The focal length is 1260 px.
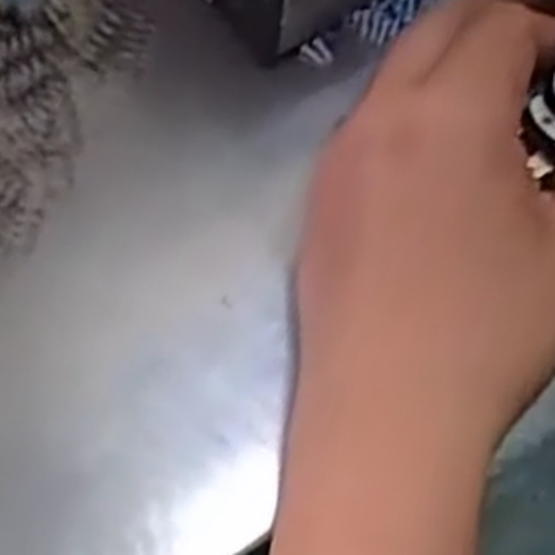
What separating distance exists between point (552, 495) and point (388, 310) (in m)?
0.106

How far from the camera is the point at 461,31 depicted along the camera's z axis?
36.1cm

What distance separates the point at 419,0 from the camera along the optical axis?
0.444m

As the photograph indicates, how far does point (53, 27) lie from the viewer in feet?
1.381

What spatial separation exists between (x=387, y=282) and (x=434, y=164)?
0.033 metres

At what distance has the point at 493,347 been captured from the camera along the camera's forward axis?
332 millimetres

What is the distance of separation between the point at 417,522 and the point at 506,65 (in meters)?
0.126

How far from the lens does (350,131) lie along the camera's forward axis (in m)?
0.346

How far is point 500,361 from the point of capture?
332 mm

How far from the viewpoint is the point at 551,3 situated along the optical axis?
0.375m

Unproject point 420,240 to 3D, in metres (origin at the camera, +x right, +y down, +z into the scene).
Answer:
(0.037, -0.010, 0.335)

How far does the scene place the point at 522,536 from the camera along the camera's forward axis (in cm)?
39.6

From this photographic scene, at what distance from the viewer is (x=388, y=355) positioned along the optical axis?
33.2cm

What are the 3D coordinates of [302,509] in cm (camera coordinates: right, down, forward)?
(0.6, 6.0, 32.8)

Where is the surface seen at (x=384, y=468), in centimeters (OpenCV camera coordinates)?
(2.7, 4.9, 32.8)
